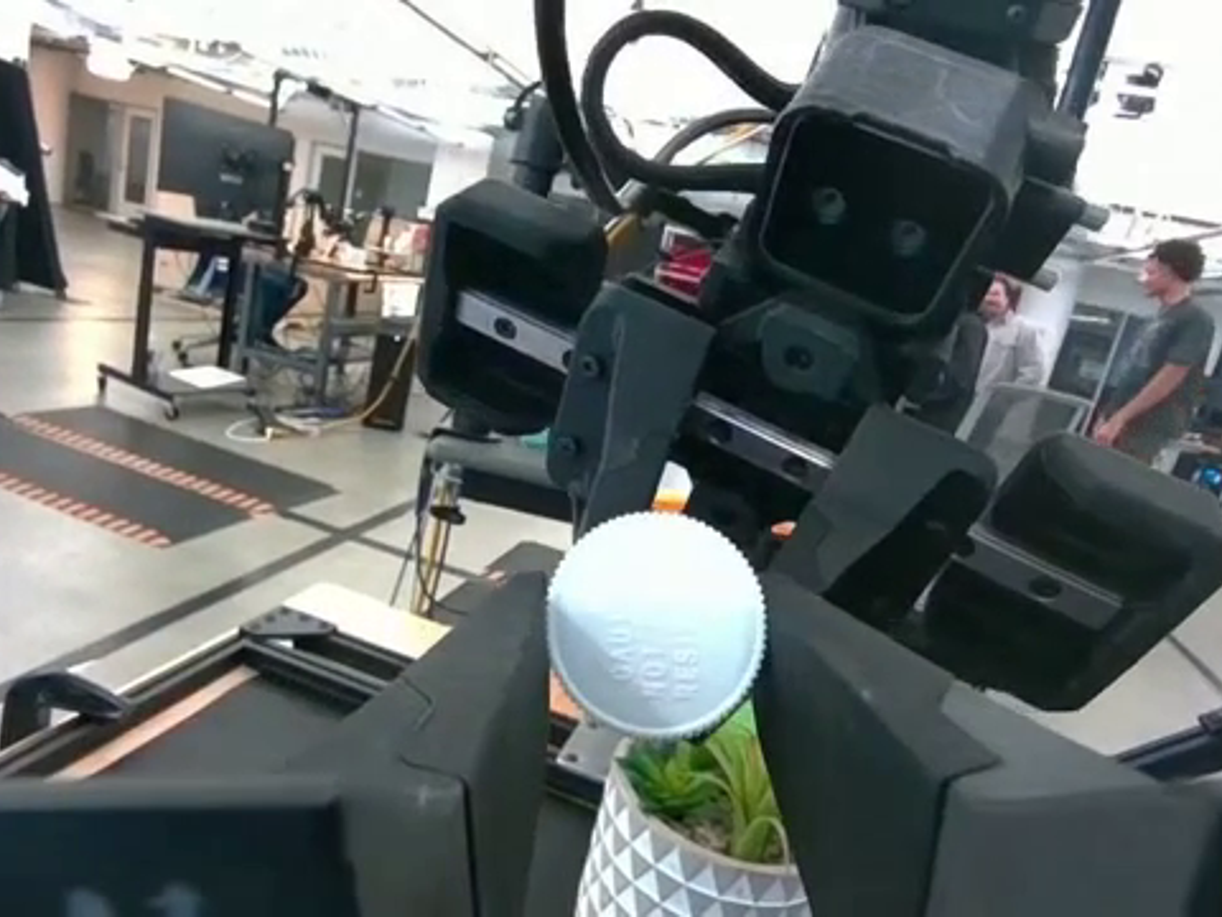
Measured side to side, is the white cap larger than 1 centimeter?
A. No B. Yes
B
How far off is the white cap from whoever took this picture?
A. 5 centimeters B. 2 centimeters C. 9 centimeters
C
